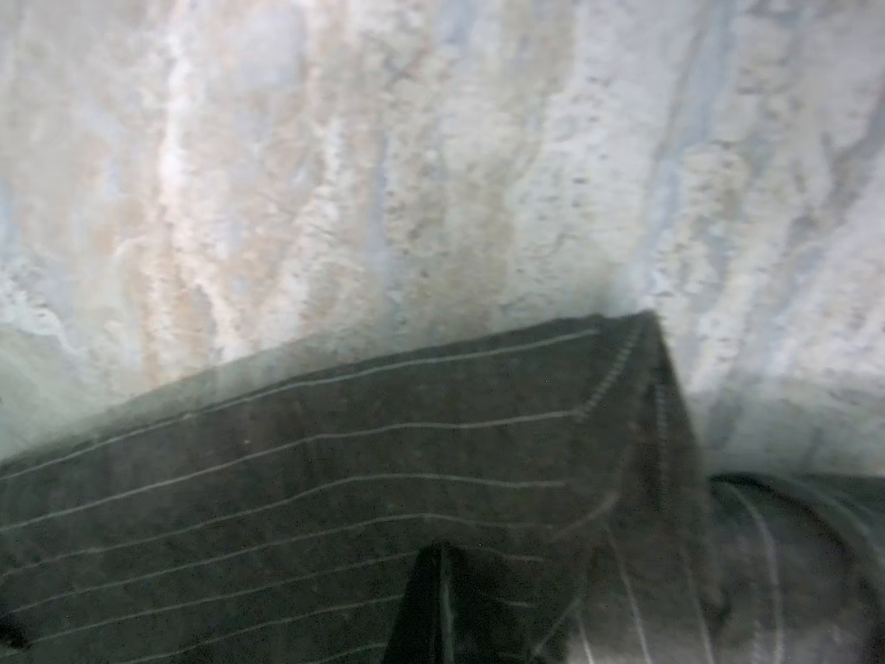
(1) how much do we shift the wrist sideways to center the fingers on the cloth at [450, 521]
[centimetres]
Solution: Right by 0.4 centimeters
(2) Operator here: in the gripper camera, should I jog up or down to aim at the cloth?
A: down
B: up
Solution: B: up
